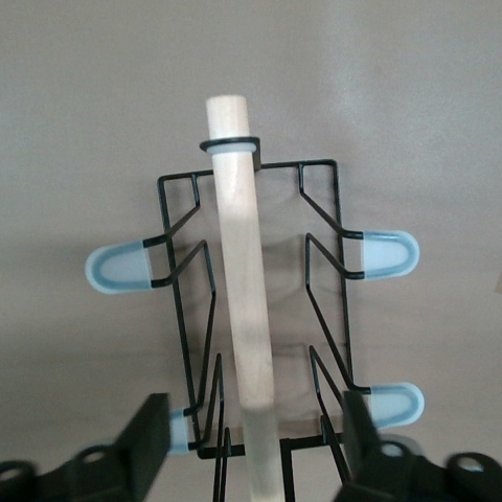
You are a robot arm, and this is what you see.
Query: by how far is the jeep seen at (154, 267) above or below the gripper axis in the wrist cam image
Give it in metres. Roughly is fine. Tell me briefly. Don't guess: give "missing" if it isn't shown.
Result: missing
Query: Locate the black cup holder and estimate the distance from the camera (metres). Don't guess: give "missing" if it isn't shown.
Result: (344, 303), 0.32 m
